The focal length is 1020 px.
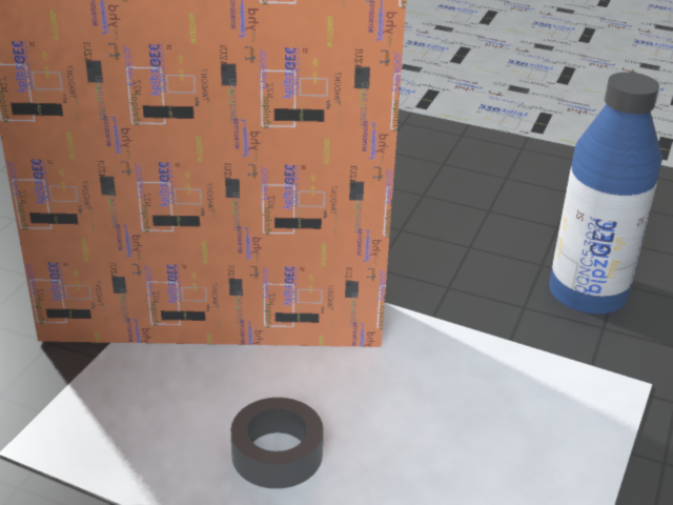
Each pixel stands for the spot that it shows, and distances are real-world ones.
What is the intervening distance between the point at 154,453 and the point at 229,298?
0.11 metres

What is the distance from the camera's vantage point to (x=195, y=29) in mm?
518

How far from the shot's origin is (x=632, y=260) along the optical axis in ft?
2.17

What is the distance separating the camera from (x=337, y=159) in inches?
22.13

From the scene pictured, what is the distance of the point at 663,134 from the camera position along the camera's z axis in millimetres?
2532

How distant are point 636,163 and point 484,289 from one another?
138 millimetres

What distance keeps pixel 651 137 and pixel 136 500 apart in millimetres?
365

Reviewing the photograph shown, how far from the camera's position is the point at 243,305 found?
24.44 inches

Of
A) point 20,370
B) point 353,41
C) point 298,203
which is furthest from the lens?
point 20,370

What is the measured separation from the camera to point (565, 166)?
83.5 cm

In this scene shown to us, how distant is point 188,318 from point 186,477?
11.1 centimetres

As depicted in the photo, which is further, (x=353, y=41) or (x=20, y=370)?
(x=20, y=370)

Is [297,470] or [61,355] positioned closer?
[297,470]

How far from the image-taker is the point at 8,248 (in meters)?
0.72

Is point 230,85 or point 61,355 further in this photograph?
point 61,355

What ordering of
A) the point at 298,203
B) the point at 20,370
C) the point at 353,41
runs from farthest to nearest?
the point at 20,370 > the point at 298,203 > the point at 353,41

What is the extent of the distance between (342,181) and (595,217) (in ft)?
0.57

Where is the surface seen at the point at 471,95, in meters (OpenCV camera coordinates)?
(0.353, -0.411, 2.674)

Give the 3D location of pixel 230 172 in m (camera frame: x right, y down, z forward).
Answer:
(-0.058, -0.044, 0.566)

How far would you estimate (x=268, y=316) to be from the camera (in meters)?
0.63

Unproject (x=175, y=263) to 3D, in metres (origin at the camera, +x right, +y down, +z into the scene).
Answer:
(-0.095, 0.006, 0.602)

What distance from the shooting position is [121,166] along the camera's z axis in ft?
1.85

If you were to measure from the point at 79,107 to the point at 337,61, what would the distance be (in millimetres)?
139
